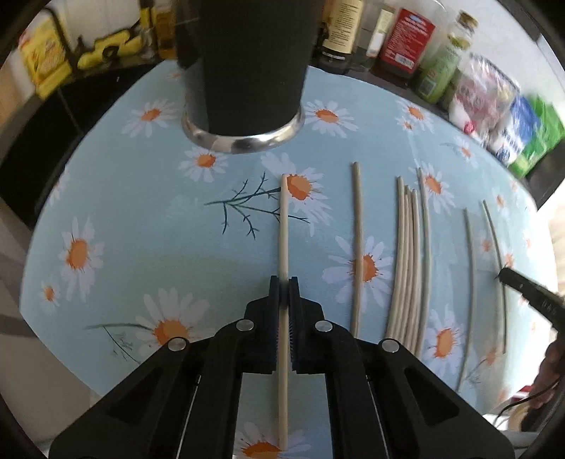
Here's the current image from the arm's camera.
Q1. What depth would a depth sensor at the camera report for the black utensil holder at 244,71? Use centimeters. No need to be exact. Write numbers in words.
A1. Eleven centimetres

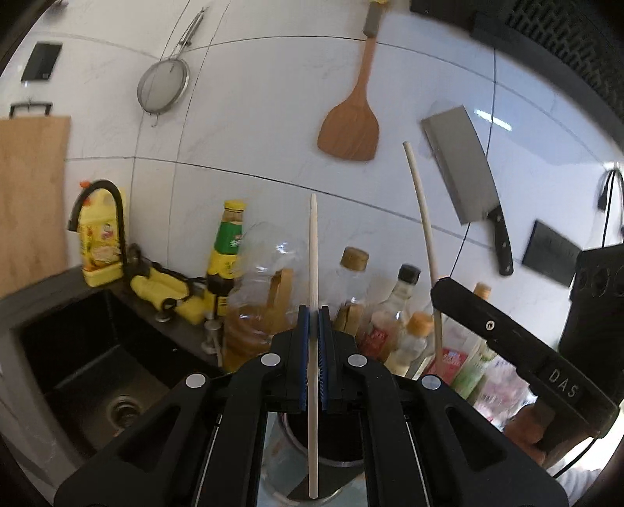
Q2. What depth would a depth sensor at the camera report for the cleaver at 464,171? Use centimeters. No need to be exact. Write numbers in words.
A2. Thirty centimetres

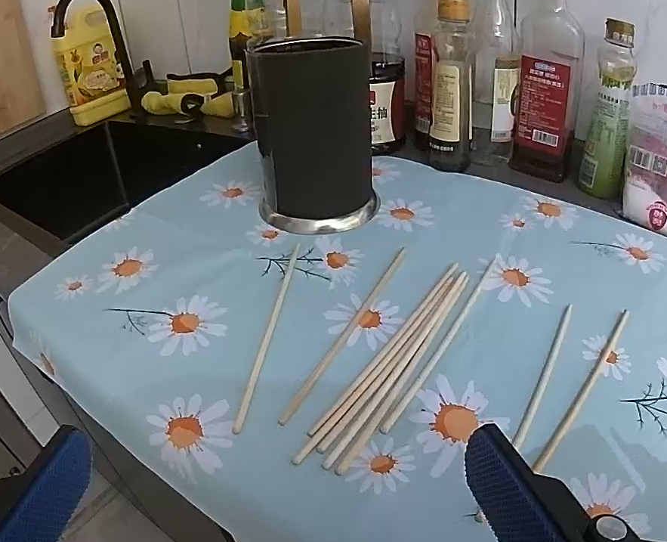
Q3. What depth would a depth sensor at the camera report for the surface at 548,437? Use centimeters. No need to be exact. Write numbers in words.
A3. Twenty-four centimetres

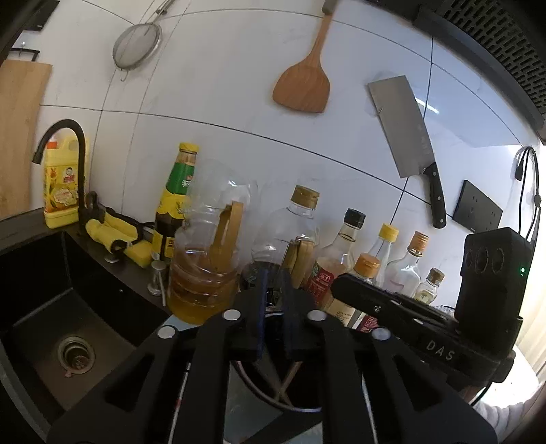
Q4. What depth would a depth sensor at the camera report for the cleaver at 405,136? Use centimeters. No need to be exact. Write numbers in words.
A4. Twenty-nine centimetres

